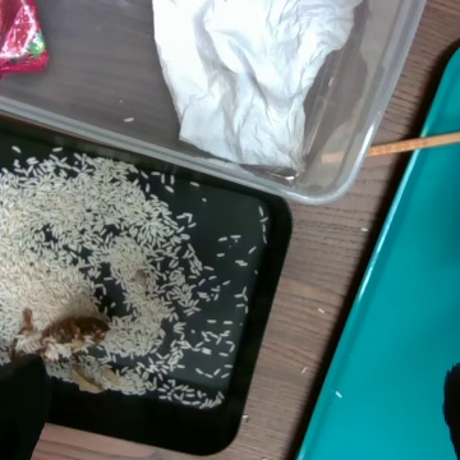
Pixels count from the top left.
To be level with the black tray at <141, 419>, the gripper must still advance 149 millimetres.
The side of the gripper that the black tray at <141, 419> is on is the left.
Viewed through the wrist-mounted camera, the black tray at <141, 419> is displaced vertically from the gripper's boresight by 196 millimetres down.
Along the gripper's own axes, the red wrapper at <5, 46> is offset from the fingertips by 155 millimetres left, 63 millimetres up and 215 millimetres forward.
